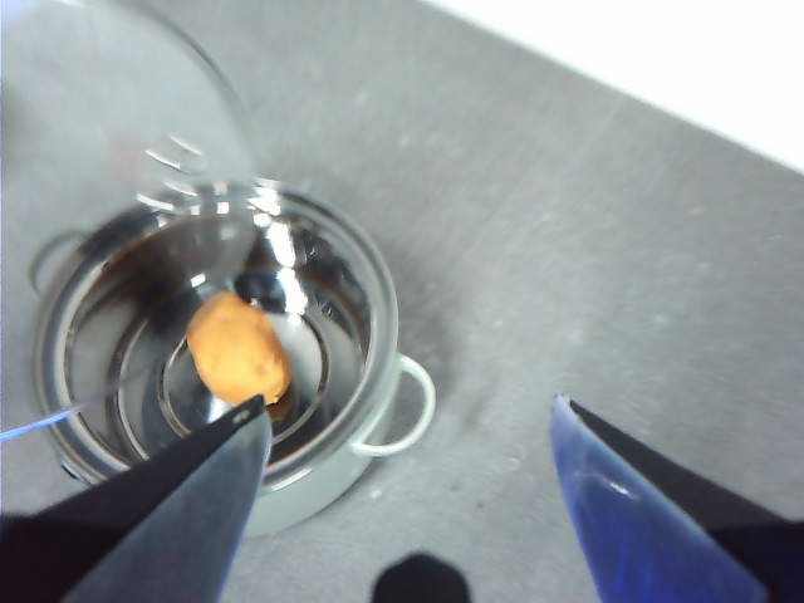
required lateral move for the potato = left
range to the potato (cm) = 40.0
